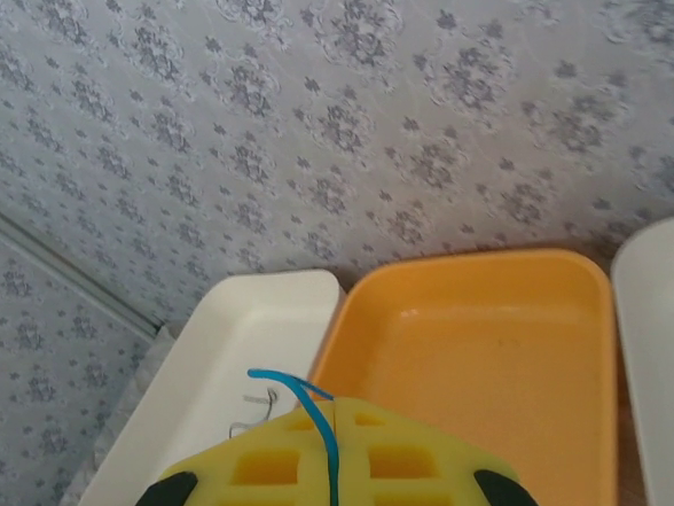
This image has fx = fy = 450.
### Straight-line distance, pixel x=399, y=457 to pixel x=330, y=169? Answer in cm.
Estimated: 37.6 centimeters.

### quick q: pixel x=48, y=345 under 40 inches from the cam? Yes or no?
yes

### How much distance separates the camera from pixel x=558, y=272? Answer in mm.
Estimated at 379 millimeters.

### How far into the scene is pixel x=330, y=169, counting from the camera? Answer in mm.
430 millimeters, roughly.

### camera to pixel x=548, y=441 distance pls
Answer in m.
0.348 meters.

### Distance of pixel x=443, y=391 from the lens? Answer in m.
0.424 meters, roughly.

